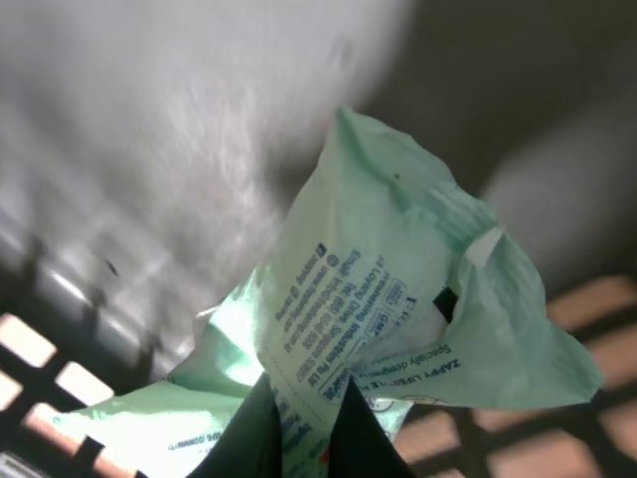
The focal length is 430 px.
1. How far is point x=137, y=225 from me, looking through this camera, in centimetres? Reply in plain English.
Looks like 17.8 cm.
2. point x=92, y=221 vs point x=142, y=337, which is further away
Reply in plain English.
Point x=142, y=337 is further away.
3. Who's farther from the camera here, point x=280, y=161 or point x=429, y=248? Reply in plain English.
Point x=280, y=161, by depth.
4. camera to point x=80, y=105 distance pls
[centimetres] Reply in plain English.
15.4 cm or so.
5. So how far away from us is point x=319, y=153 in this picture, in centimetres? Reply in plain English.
Depth: 15.4 cm.
